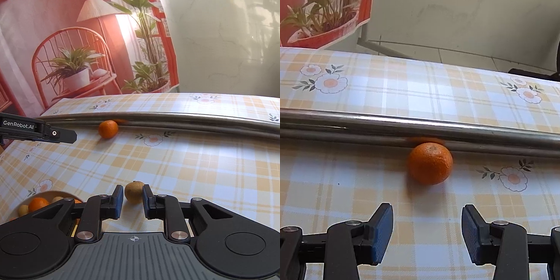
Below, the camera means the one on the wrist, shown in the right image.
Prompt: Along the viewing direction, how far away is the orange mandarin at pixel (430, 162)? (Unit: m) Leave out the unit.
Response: 0.233

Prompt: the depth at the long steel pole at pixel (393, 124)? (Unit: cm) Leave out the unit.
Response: 25.0

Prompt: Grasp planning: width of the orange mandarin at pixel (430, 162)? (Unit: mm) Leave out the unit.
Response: 38

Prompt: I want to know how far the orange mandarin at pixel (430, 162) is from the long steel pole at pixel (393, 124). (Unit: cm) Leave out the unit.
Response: 4.9

